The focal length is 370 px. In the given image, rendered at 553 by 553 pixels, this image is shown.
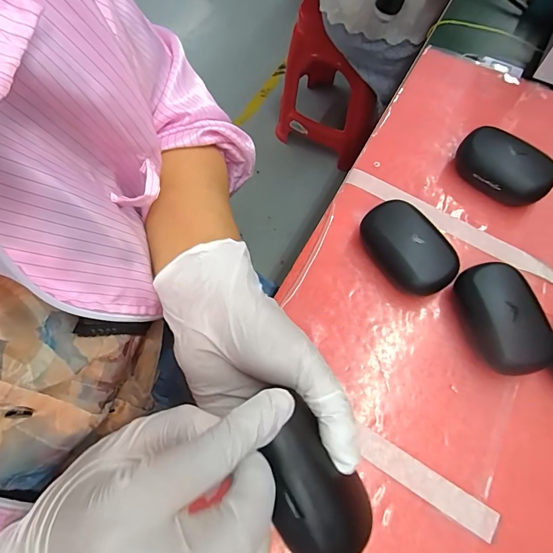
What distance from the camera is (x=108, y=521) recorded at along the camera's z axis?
13.4cm

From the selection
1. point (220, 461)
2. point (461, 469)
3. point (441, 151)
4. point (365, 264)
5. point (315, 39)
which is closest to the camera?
point (220, 461)

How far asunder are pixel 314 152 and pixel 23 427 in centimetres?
125.6

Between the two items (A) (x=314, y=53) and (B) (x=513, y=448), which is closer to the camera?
(B) (x=513, y=448)

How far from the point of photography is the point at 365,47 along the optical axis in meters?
0.884

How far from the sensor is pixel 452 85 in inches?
15.93

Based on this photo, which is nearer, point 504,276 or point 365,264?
point 504,276

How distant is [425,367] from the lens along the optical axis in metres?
0.290

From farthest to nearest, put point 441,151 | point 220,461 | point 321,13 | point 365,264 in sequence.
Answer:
point 321,13
point 441,151
point 365,264
point 220,461

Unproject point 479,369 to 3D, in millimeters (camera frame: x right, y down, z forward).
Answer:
(159, 72, 288)

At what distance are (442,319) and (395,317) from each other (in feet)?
0.125

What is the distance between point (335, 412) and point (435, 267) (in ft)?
0.518

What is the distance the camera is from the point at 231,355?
0.658 feet

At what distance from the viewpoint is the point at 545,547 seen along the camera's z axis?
0.803ft

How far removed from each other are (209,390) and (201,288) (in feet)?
0.193

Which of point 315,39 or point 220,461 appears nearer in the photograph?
point 220,461

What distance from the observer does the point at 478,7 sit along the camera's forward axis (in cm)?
49.3

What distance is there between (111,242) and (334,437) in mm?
153

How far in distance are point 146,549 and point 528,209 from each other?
0.382 meters

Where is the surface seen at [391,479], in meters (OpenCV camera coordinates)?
(0.081, 0.142, 0.261)

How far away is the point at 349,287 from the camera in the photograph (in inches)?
12.54

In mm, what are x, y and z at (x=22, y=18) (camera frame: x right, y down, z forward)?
(-94, -95, 137)

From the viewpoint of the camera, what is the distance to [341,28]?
34.24 inches
